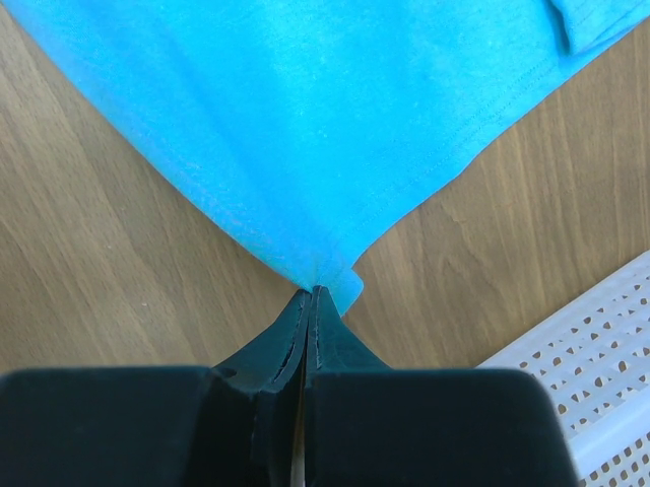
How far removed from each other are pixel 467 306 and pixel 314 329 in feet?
0.500

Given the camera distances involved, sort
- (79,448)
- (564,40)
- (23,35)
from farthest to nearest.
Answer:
(564,40)
(23,35)
(79,448)

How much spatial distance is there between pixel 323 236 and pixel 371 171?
0.040 meters

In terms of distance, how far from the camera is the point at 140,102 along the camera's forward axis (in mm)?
173

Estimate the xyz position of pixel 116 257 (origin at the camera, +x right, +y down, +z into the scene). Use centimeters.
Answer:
(-9.9, 0.5, 18.7)

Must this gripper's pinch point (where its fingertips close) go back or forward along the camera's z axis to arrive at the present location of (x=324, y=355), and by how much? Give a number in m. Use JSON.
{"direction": "back", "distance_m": 0.065}

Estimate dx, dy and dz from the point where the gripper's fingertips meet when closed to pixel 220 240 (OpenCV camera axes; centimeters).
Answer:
(-4.6, -2.2, 4.6)

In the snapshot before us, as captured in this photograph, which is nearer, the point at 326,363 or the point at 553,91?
the point at 326,363

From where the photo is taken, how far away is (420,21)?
19.1 centimetres

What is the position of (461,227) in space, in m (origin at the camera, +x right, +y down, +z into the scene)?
(0.073, -0.010, 0.218)

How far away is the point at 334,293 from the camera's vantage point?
20.6cm

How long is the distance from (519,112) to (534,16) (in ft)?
0.152

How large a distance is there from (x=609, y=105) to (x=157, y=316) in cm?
26.7

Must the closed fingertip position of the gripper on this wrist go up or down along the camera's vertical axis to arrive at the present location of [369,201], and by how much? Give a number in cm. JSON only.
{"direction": "up", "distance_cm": 4.2}

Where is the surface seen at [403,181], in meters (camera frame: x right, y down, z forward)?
(0.039, -0.033, 0.205)

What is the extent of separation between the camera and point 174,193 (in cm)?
18.6

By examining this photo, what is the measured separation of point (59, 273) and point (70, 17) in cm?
11.0

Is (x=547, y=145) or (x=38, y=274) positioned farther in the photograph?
(x=547, y=145)

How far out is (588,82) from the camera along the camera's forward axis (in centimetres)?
21.5

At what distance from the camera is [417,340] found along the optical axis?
0.226 meters

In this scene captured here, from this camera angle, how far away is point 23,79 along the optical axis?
0.165 metres

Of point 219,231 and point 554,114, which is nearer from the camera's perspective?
point 219,231

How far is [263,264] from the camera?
0.201 m

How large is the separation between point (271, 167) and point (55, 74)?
98 mm

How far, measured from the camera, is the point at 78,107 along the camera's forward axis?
0.171m

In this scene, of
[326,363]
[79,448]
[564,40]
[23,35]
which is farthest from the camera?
[564,40]

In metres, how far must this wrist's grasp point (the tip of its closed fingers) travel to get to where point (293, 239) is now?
0.055
